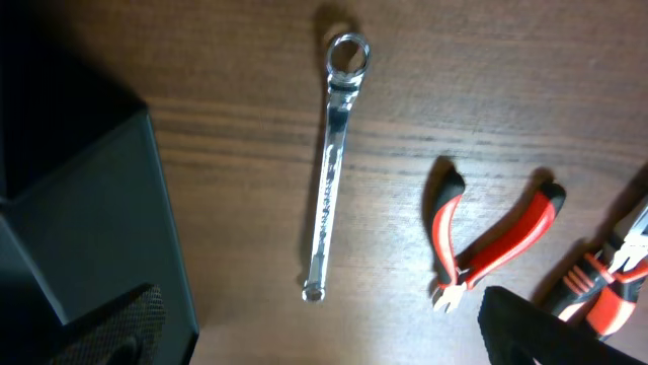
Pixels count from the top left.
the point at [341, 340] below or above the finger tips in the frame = below
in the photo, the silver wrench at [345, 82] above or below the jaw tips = above
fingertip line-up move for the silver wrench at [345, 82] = right: 1.0 centimeters and up: 5.1 centimeters
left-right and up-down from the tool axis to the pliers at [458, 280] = right: 8.5 centimeters and down: 7.0 centimeters
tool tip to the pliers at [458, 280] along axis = 8.9 centimeters
